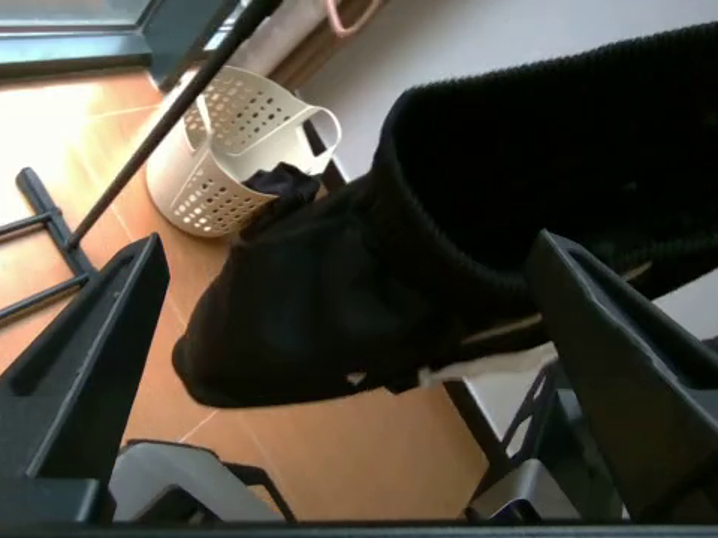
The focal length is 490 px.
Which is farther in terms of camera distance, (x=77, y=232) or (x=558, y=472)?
(x=77, y=232)

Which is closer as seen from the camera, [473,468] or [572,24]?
[572,24]

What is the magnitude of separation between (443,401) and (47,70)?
66.18 inches

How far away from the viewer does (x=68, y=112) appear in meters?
1.279

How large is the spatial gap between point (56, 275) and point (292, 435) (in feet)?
2.385

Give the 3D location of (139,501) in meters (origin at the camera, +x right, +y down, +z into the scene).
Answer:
(-0.364, 0.385, 0.769)

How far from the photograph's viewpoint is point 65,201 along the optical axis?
3.843 feet

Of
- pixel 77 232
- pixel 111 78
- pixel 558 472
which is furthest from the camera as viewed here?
pixel 111 78

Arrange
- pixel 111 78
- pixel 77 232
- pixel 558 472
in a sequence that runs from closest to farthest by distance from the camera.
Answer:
pixel 558 472 < pixel 77 232 < pixel 111 78

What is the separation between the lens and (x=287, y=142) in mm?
1457

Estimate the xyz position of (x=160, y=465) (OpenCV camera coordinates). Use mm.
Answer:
(-343, 339, 806)

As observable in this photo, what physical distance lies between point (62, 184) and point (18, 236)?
0.194 meters

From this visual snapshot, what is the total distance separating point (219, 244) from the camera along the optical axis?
1.441 metres

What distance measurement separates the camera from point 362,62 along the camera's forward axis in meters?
1.613

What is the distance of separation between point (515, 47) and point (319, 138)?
0.638m

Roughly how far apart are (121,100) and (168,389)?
0.900 metres

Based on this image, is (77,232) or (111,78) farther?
(111,78)

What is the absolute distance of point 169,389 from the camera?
116.3 centimetres

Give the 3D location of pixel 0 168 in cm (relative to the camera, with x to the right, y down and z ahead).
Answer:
(-86.6, -24.5, 108.6)

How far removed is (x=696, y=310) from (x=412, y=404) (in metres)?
0.875

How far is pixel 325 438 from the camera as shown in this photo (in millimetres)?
1385

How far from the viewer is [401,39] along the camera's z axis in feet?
5.014

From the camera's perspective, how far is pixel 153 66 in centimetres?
149.1
